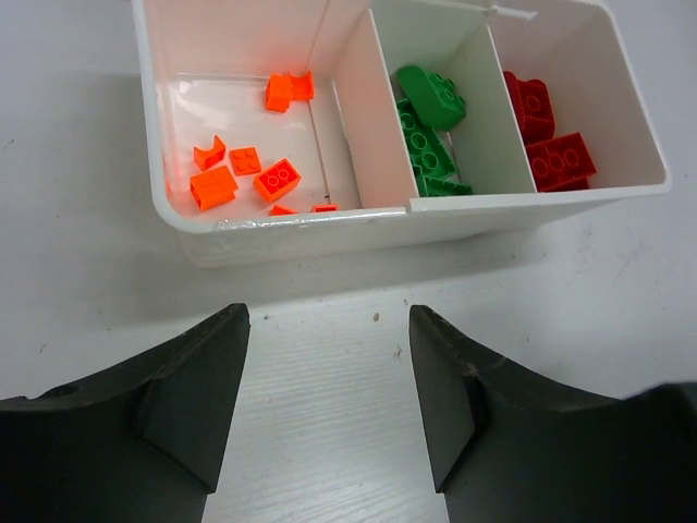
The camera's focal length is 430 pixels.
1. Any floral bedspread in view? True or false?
False
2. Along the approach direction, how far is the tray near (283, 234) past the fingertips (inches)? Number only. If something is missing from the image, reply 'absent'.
2
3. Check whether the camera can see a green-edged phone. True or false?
False
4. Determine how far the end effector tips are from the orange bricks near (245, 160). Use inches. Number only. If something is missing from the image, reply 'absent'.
6
